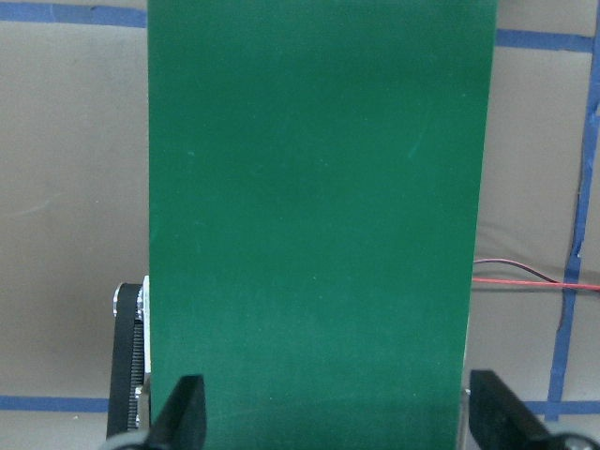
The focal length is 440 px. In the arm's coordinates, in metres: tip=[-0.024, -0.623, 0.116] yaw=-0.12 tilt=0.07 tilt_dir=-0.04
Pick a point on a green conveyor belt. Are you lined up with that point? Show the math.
Green conveyor belt: at (317, 126)
Where the gripper would land: (320, 337)
Error right in the image ~ 0.000 m
Error up in the image ~ 0.097 m
Image right, in the arm's axes = (cos(yaw), sin(yaw)) = (cos(-0.12), sin(-0.12)) = (0.993, -0.120)
Image up, in the arm's axes = (-sin(yaw), cos(yaw)) = (0.120, 0.993)
Move = error right * image right + error up * image up = 0.000 * (0.993, -0.120) + 0.097 * (0.120, 0.993) = (0.012, 0.096) m
Target = tip + move = (-0.024, -0.623) + (0.012, 0.096) = (-0.012, -0.527) m
Length of the move = sqrt(0.012**2 + 0.096**2) = 0.097 m
Lined up (within 0.02 m)? 0.097 >= 0.02, so no
